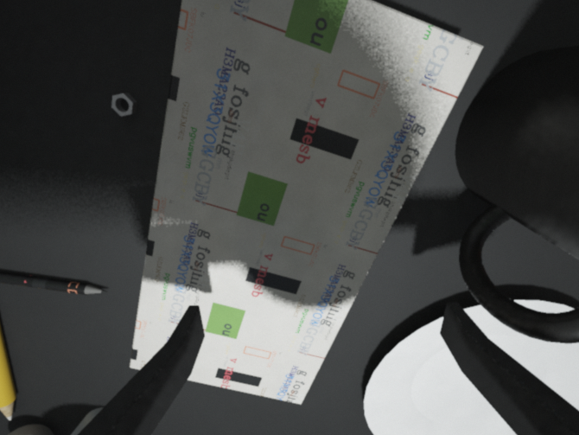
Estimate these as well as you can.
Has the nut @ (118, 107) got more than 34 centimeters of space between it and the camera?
nope
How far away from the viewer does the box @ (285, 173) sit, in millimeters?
140 millimeters
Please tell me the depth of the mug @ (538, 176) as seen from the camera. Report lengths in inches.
4 inches
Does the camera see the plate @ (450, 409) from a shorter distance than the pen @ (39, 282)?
nope
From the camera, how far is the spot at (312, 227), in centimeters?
15 centimeters
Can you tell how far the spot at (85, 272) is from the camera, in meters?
0.20 meters
